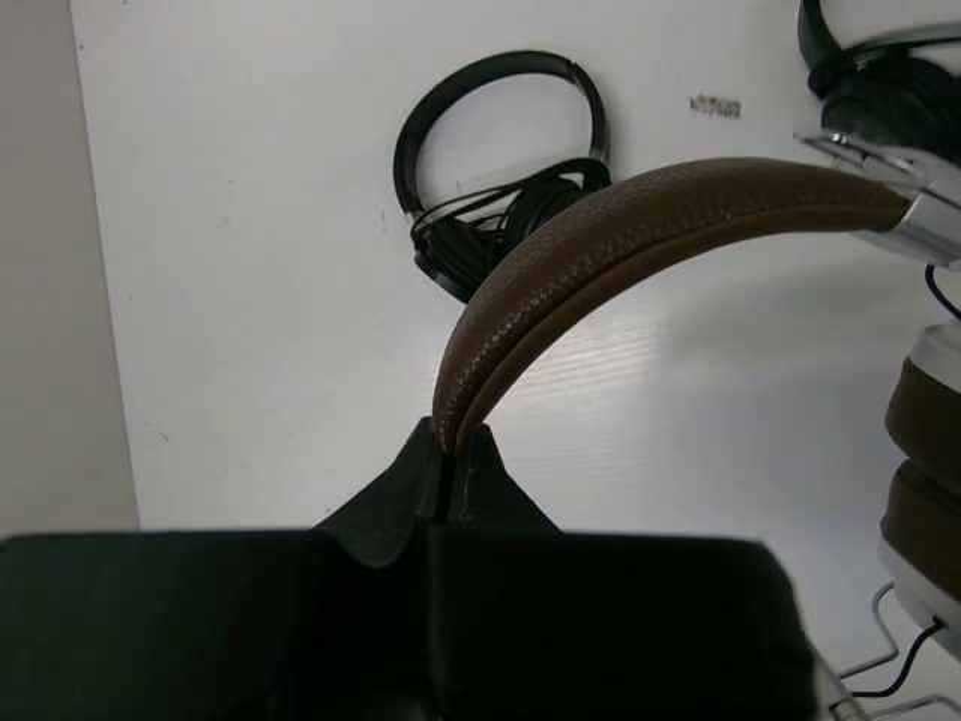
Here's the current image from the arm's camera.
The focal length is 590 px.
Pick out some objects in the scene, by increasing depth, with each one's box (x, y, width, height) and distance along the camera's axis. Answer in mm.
black headphones: [797, 0, 164, 164], 281 mm
black headphones: [393, 51, 218, 251], 358 mm

